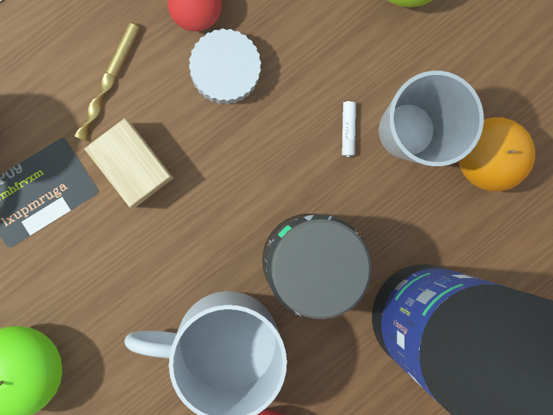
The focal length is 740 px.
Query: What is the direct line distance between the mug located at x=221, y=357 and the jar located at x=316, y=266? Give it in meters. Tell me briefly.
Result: Straight line: 0.139 metres.
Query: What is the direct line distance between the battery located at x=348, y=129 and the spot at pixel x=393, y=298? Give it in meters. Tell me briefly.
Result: Straight line: 0.143 metres.
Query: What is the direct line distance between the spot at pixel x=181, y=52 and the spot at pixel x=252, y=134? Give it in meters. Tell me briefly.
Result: Straight line: 0.088 metres.
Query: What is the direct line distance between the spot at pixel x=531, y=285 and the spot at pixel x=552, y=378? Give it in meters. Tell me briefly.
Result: Straight line: 0.299 metres.
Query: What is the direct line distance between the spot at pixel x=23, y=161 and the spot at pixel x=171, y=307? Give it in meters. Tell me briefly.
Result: Straight line: 0.169 metres.
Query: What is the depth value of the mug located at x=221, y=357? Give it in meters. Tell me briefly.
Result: The mug located at x=221, y=357 sits about 0.610 metres away.
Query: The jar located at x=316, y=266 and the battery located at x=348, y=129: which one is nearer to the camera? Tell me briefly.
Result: Going with the jar.
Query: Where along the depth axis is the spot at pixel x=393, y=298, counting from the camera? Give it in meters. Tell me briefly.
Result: Approximately 0.569 metres.
